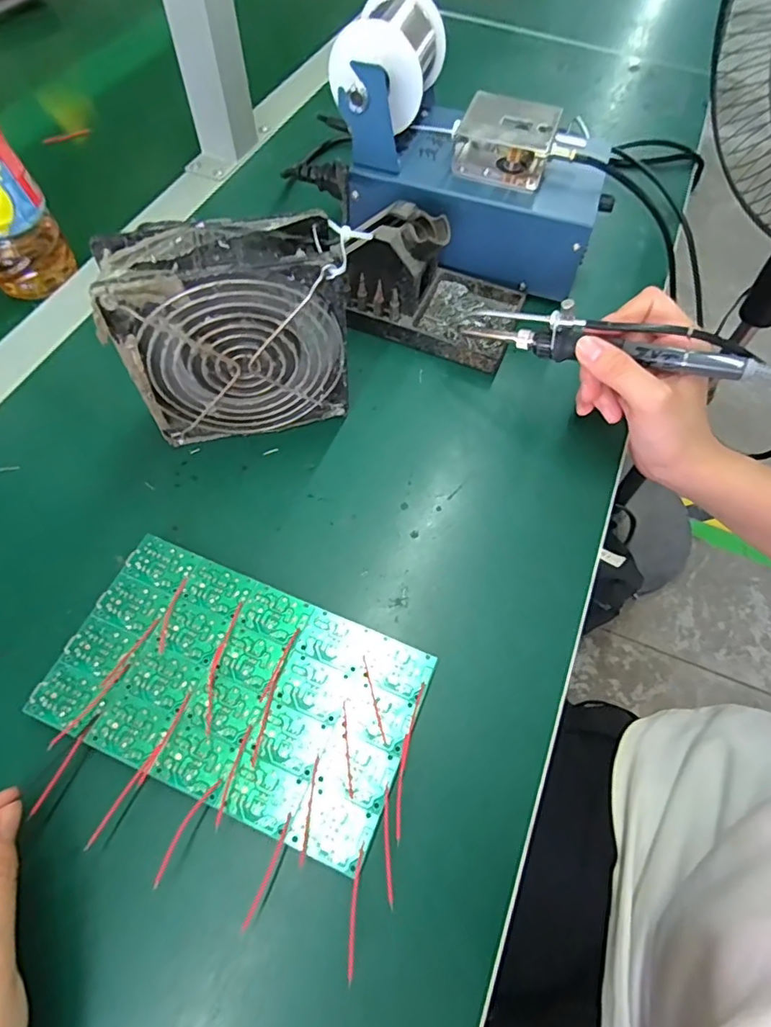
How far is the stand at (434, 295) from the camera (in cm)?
37.7
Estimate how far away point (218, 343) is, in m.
0.287
